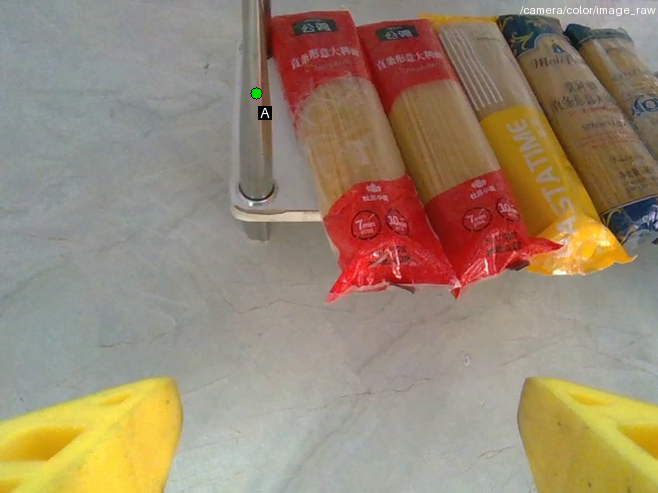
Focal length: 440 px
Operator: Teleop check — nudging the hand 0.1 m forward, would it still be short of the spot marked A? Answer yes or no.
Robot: Yes
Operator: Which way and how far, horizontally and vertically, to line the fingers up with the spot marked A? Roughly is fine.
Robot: Left 0.05 m, then up 0.04 m
